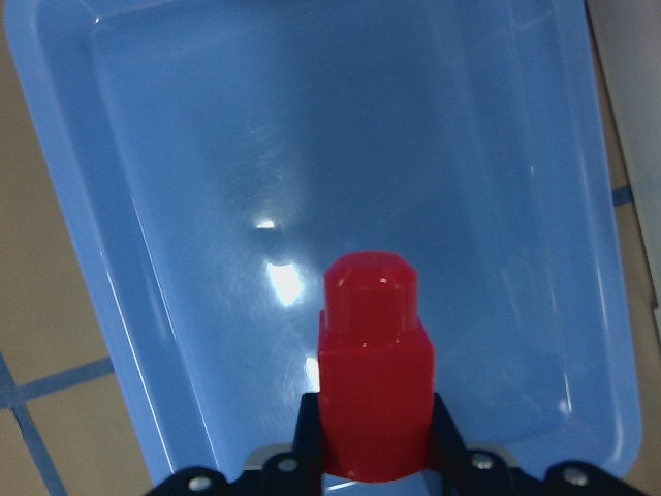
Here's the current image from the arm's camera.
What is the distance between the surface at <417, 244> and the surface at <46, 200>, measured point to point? about 20 centimetres
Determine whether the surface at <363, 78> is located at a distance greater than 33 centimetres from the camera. nope
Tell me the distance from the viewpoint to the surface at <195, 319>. about 27 centimetres
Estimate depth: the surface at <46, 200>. about 25 centimetres
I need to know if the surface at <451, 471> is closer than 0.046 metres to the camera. nope
